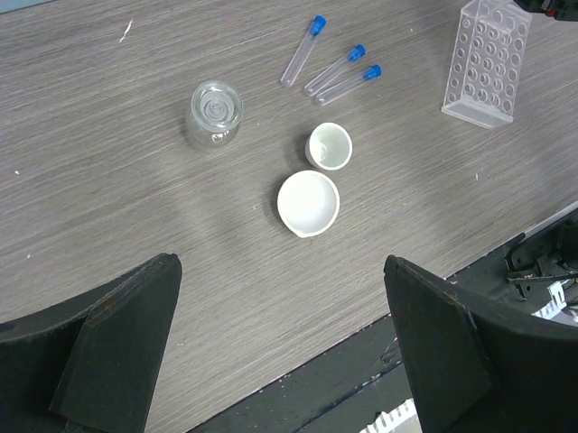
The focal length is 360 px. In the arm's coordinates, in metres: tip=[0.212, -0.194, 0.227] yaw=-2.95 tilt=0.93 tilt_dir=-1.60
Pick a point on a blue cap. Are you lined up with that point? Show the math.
Blue cap: at (358, 51)
Where the gripper would land if it went straight down: (224, 241)
Error right in the picture ~ 0.139 m
Error up in the picture ~ 0.201 m
Picture right, in the arm's axes = (cos(yaw), sin(yaw)) = (cos(-2.95), sin(-2.95)) = (-0.982, -0.190)
Picture up, in the arm's axes = (-sin(yaw), cos(yaw)) = (0.190, -0.982)
Move = error right * picture right + error up * picture up = 0.139 * (-0.982, -0.190) + 0.201 * (0.190, -0.982) = (-0.098, -0.224) m
Target = tip + move = (0.212, -0.194) + (-0.098, -0.224) = (0.114, -0.418) m
Length of the move = sqrt((-0.098)**2 + (-0.224)**2) = 0.244 m
Lined up (within 0.02 m)? 0.244 >= 0.02, so no
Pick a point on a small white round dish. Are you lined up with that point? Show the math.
Small white round dish: at (308, 198)
Where the gripper would land if it went straight down: (224, 241)
Error right in the picture ~ 0.083 m
Error up in the picture ~ 0.042 m
Picture right, in the arm's axes = (cos(yaw), sin(yaw)) = (cos(-2.95), sin(-2.95)) = (-0.982, -0.190)
Picture up, in the arm's axes = (-sin(yaw), cos(yaw)) = (0.190, -0.982)
Move = error right * picture right + error up * picture up = 0.083 * (-0.982, -0.190) + 0.042 * (0.190, -0.982) = (-0.074, -0.057) m
Target = tip + move = (0.212, -0.194) + (-0.074, -0.057) = (0.138, -0.251) m
Length of the move = sqrt((-0.074)**2 + (-0.057)**2) = 0.093 m
Lined up (within 0.02 m)? 0.093 >= 0.02, so no
